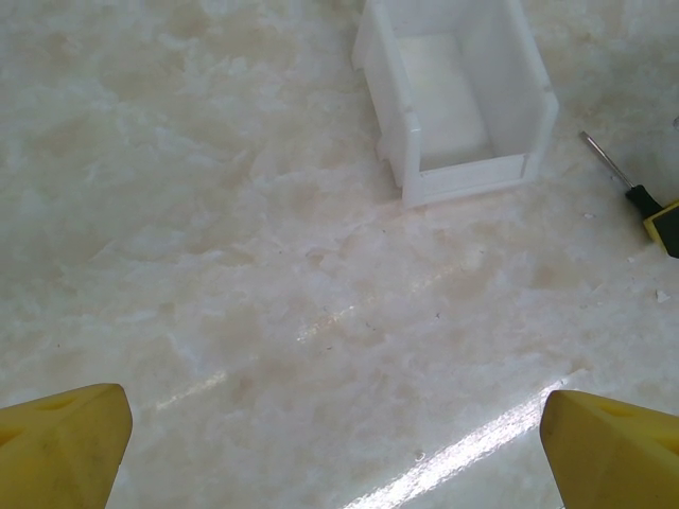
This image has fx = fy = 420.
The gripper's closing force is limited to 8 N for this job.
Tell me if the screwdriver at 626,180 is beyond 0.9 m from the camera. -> No.
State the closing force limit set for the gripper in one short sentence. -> The closing force limit is 8 N.
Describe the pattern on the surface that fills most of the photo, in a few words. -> Cloudy beige and white marbling
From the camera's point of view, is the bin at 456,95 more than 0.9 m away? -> No.
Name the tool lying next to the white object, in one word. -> Screwdriver
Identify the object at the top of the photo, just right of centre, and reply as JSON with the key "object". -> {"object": "white plastic bin"}
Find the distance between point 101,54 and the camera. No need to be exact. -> Estimated at 0.35 m.
